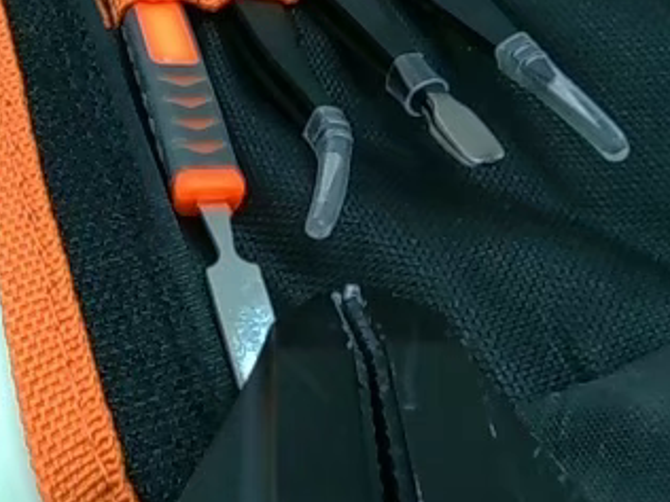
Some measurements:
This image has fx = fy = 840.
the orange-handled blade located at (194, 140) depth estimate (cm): 11.7
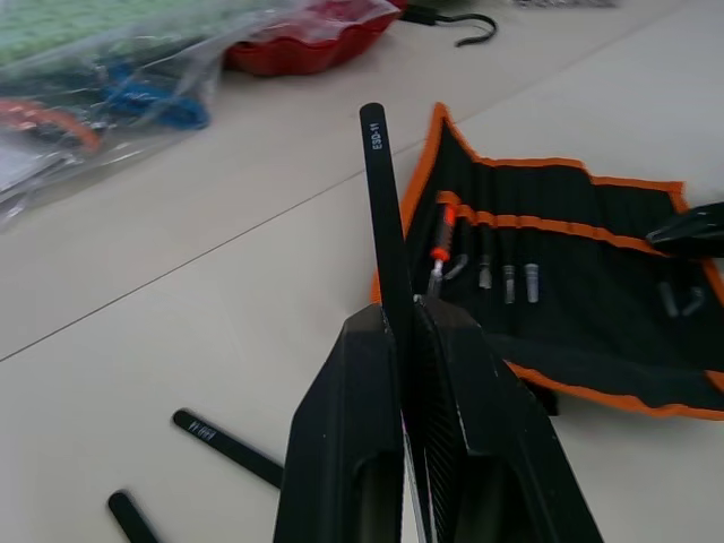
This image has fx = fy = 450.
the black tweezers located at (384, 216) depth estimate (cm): 10.7
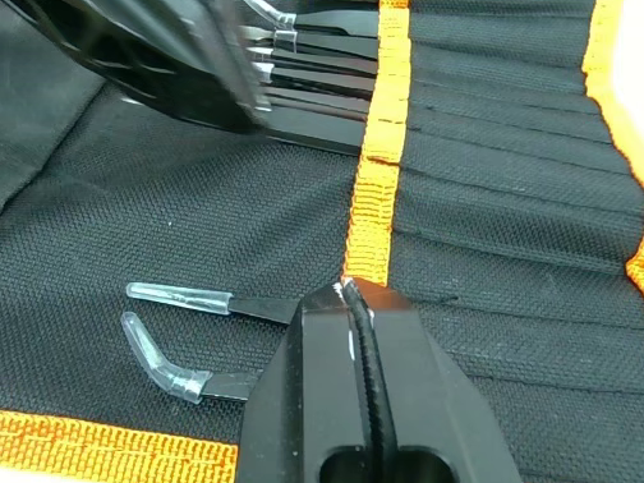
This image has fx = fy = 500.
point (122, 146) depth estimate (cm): 13.8
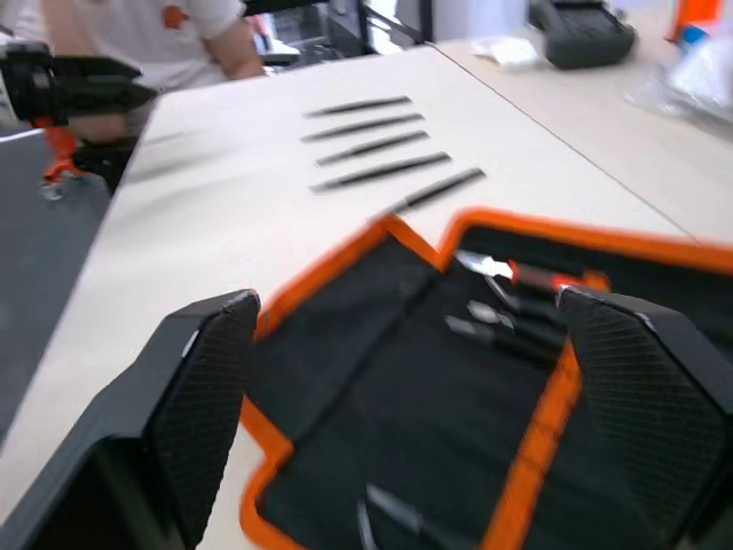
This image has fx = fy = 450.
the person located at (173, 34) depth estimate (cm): 95.1
